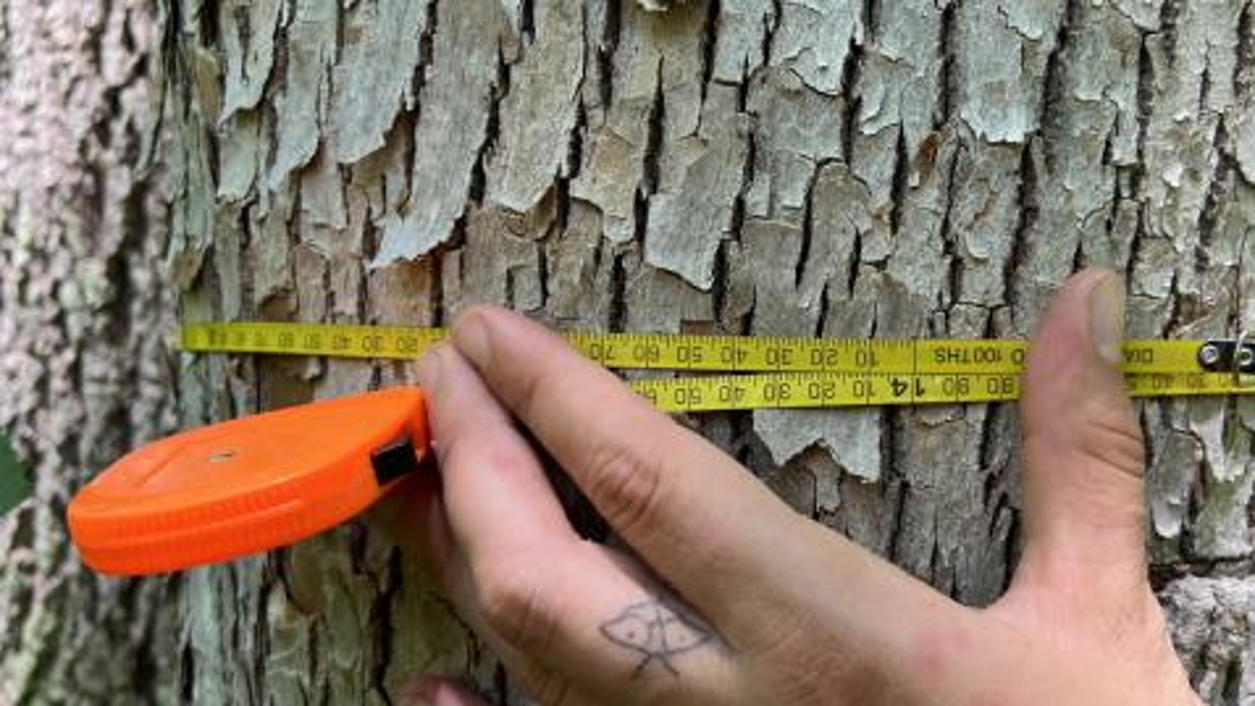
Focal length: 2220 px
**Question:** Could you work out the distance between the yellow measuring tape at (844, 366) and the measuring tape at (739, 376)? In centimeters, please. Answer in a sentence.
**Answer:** The actual distance between the yellow measuring tape at (844, 366) and the measuring tape at (739, 376) is close to 2.2 cm.

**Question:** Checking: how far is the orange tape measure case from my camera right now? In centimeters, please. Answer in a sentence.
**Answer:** The distance between the camera and the orange tape measure case comes out to 44.3 cm.

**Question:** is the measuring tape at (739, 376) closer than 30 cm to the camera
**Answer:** Nope

